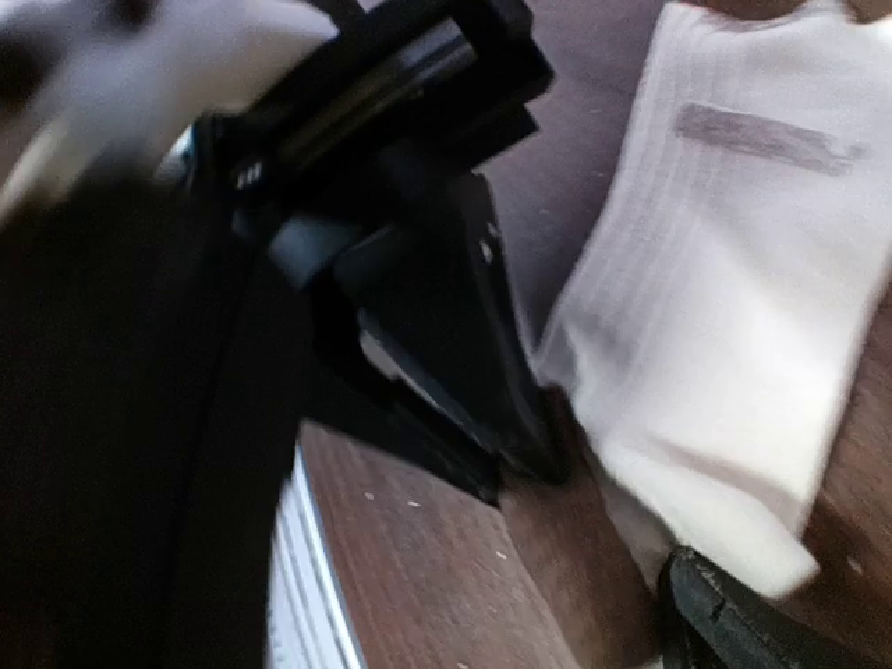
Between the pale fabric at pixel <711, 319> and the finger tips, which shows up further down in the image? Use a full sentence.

The finger tips are further down in the image.

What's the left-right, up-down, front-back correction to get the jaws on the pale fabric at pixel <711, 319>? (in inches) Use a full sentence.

Relative to the jaws and in their own frame, the pale fabric at pixel <711, 319> is 2.2 inches right, 2.0 inches up and 1.0 inches forward.

